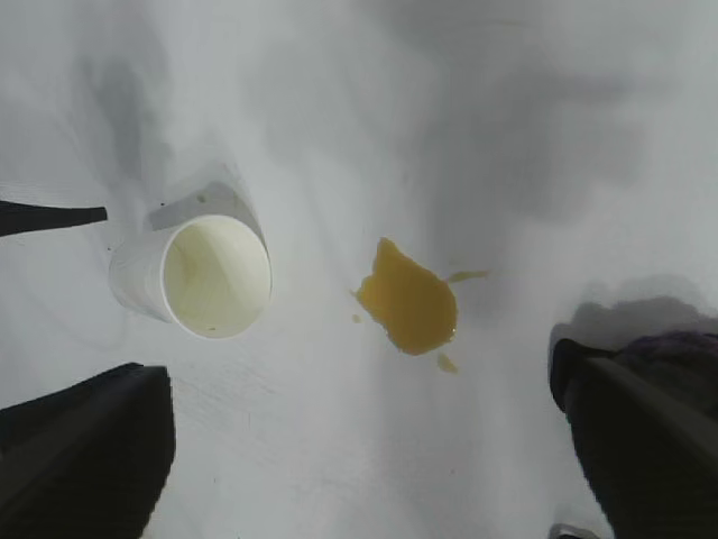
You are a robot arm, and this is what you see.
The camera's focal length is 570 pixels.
how wide the stain @ (402, 294) is?
A) 0.052 m B) 0.035 m
A)
Camera distance of the stain @ (402, 294)?
A) 0.448 m B) 0.291 m C) 0.689 m D) 1.059 m
B)
